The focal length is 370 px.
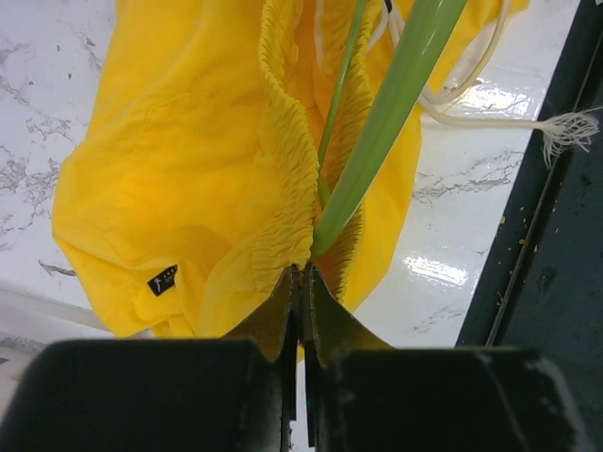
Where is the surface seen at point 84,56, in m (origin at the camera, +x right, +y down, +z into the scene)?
(-0.180, -0.138, 0.296)

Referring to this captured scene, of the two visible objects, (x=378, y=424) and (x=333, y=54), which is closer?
(x=378, y=424)

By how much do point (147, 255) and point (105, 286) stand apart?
0.041 metres

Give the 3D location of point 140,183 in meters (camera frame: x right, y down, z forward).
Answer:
(-0.124, -0.033, 0.274)

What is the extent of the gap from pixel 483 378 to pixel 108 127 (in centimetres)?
27.6

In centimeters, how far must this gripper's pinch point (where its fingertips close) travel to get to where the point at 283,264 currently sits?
1.0

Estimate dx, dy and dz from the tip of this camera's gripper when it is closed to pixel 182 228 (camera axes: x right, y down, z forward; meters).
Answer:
(-0.093, -0.018, 0.132)

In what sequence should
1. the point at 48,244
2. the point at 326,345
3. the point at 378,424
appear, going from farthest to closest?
the point at 48,244 > the point at 326,345 > the point at 378,424

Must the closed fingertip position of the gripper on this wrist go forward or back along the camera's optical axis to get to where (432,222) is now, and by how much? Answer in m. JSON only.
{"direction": "forward", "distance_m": 0.124}

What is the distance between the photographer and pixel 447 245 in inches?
10.82

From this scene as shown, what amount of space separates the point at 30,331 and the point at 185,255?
18.5 cm

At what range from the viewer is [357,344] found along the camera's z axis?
7.6cm

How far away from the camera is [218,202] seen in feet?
0.935

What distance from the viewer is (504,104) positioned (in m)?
0.252

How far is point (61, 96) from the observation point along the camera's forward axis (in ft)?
1.000

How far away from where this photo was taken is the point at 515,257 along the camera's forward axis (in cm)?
27.2

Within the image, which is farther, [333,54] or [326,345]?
[333,54]

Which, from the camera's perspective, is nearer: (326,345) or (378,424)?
(378,424)

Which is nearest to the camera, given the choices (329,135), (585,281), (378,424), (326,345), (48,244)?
(378,424)

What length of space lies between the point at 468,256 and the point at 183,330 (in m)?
0.227

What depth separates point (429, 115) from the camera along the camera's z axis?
0.855ft

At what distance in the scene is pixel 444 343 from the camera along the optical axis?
0.288 metres

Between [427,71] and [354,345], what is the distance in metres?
0.068

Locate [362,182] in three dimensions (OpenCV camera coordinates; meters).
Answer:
(0.018, -0.015, 0.120)

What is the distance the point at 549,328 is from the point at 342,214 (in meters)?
0.230

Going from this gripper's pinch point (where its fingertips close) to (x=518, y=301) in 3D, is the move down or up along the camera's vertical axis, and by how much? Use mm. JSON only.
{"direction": "down", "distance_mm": 37}

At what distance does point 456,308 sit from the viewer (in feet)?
0.925
